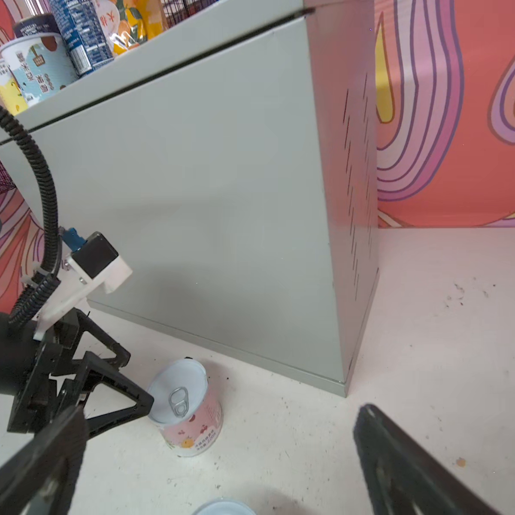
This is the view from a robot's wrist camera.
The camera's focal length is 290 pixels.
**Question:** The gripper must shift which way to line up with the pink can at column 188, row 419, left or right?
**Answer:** left

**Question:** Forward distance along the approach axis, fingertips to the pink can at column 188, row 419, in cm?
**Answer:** 12.8cm

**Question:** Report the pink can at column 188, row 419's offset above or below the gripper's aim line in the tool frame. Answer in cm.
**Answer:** down by 17.9cm

